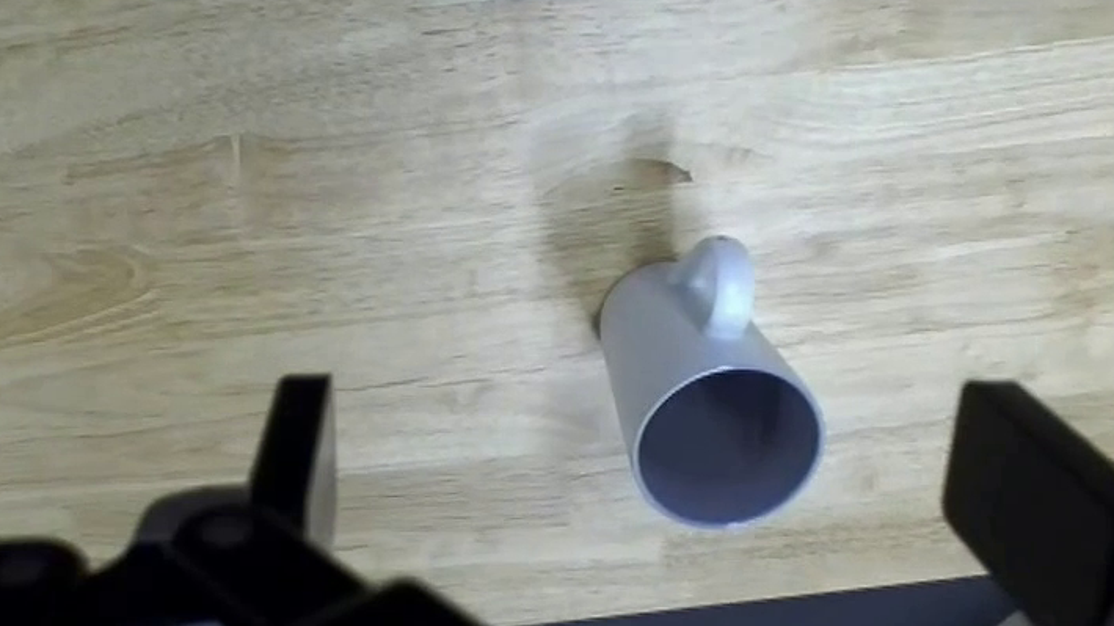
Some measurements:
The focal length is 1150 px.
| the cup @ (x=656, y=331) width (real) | 0.074 m |
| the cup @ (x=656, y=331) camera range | 0.533 m |
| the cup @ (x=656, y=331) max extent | 0.137 m |
